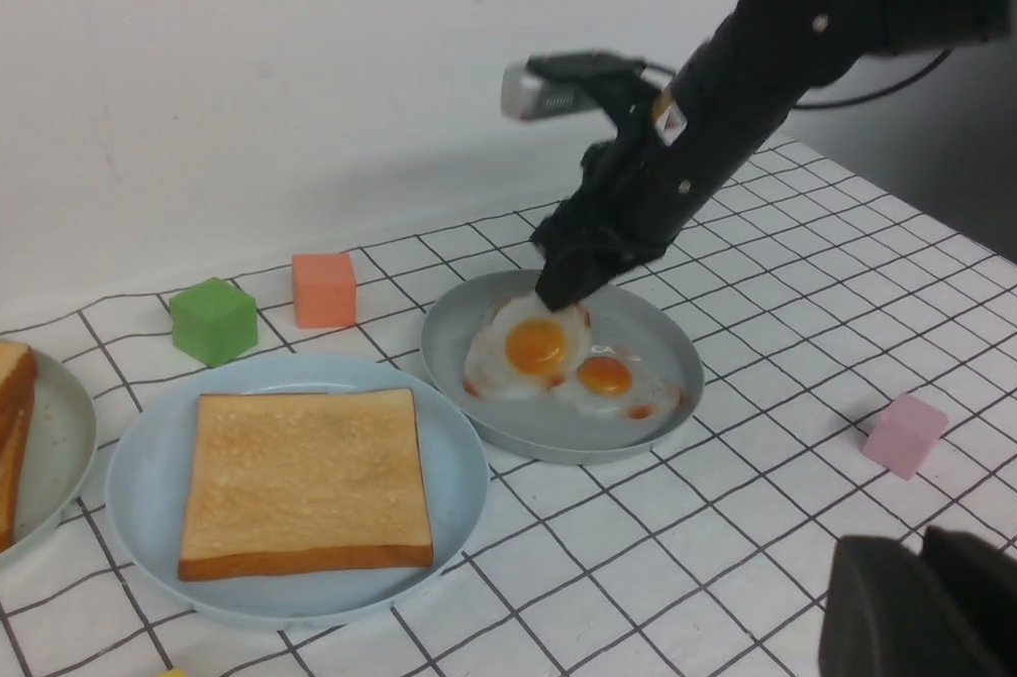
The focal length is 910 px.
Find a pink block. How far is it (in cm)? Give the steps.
Location: (912, 422)
Edge pixels: (887, 467), (924, 403)
Apparent size = √((924 − 887)² + (467 − 403)²) = 74 px
Real size ≈ 5.2 cm
Depth = focal length × real size / apparent size = 910 × 5.2 / 74 = 63.9 cm
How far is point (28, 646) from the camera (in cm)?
40.0
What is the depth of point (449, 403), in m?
0.550
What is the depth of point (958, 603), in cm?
9.9
